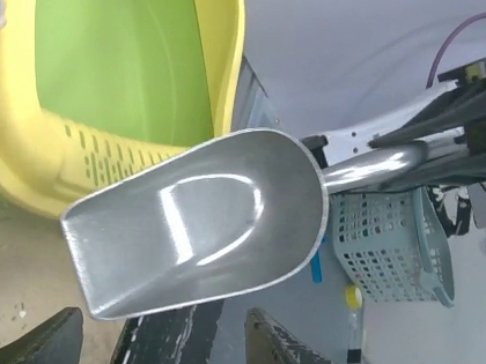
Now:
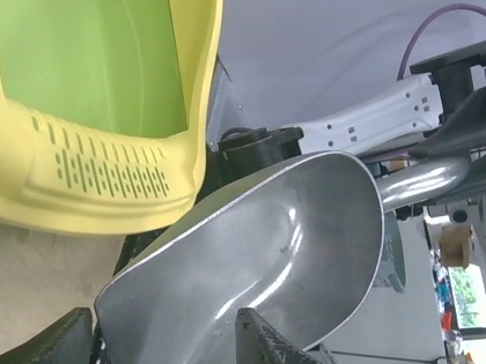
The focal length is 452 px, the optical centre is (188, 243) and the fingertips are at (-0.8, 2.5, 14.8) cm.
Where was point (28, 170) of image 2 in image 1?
[59, 169]
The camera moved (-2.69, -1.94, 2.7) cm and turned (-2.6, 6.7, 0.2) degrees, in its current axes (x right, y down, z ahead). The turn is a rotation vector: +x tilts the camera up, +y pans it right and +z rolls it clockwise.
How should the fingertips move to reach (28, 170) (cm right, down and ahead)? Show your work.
Same point in image 1: (59, 169)
Lens distortion: small
Without the rotation = (59, 169) rotated by (2.6, -6.7, -0.2) degrees = (-2, 145)
Shift in x = -2 − 28 = -30 px
Pixels from centre = -2 − 188 = -190 px
Depth = (focal length × move right − pixels from centre × move ahead) ÷ shift = (452 × (-2.69) − (-190) × 2.7) ÷ (-30) = (-1215.88 − (-513)) ÷ (-30) = -702.88 ÷ (-30) = 23.4 cm
Right of the camera = (x − centre x) × depth ÷ focal length = (28 − 188) × 23.4 ÷ 452 = -8.3 cm
Down from the camera = (y − centre y) × depth ÷ focal length = (170 − 243) × 23.4 ÷ 452 = -3.8 cm
Offset = (right, down, depth) − fingertips = (-8.3, -3.8, 23.4) − (-0.8, 2.5, 14.8) = (-7.5, -6.3, 8.6) cm
Would closing now pinch that exact spot? no
